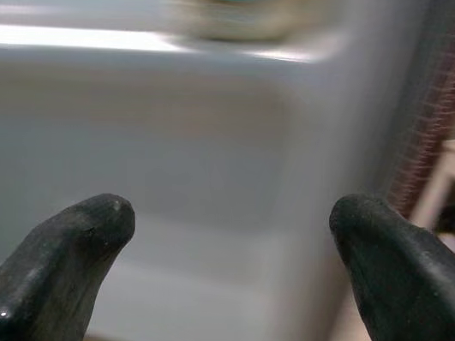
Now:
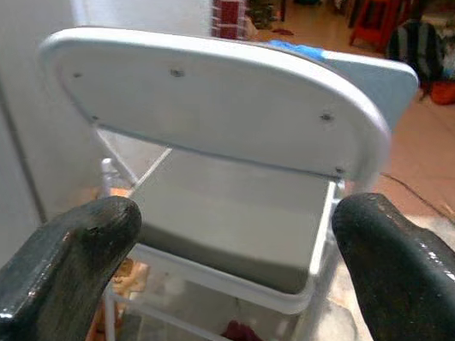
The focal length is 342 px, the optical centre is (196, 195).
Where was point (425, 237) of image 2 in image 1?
on the gripper
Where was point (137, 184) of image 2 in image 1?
hidden
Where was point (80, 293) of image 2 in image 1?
on the gripper
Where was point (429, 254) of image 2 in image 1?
on the gripper
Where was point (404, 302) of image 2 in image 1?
on the gripper
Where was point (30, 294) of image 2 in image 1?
on the gripper
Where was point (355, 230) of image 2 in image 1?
on the gripper
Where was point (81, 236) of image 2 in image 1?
on the gripper
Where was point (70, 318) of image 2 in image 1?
on the gripper
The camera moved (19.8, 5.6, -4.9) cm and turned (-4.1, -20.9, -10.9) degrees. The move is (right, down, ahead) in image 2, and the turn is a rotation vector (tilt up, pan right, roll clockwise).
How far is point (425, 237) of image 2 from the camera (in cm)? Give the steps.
Same point in image 1: it moves with the camera, so can't triangulate
Estimated depth ≈ 7.1 cm
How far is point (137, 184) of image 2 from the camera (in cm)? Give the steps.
Same point in image 1: hidden, so can't triangulate
Estimated depth ≈ 71.8 cm
